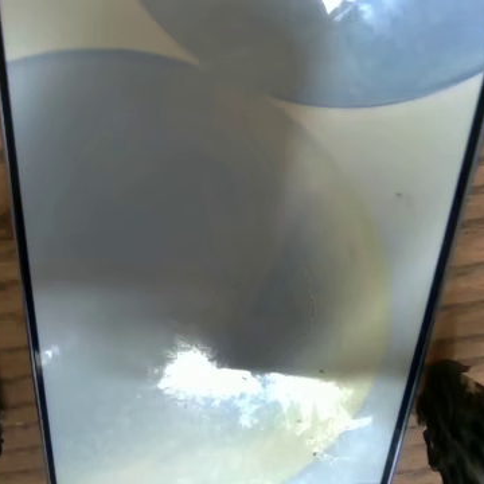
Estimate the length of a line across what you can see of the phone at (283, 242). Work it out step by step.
Real span ~ 7.4 cm
Edges: (18, 242), (452, 242)
Span in the image = 452 - 18 = 434 px
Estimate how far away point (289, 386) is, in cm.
8.4
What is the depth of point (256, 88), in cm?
6.4
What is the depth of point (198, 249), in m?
0.074
